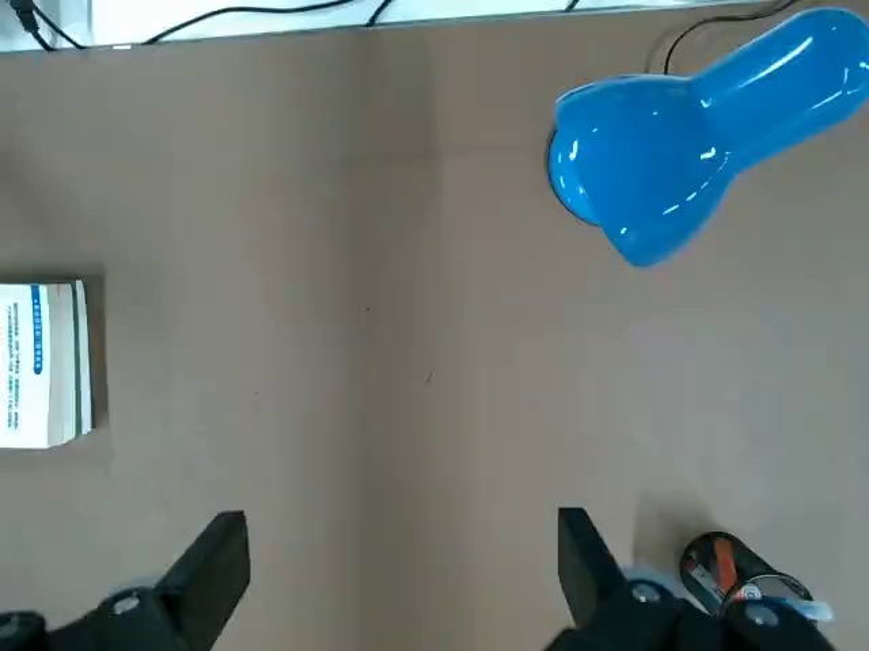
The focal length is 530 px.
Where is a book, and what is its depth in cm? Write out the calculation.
Location: (46, 410)
Edge pixels: (46, 284), (46, 448)
Span in pixels = 448 - 284 = 164 px
Physical span ≈ 16.7 cm
Depth = focal length × physical span / span in pixels = 530 × 16.7 / 164 = 54.0 cm
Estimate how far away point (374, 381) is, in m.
0.578
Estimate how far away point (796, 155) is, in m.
0.559
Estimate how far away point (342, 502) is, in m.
0.586
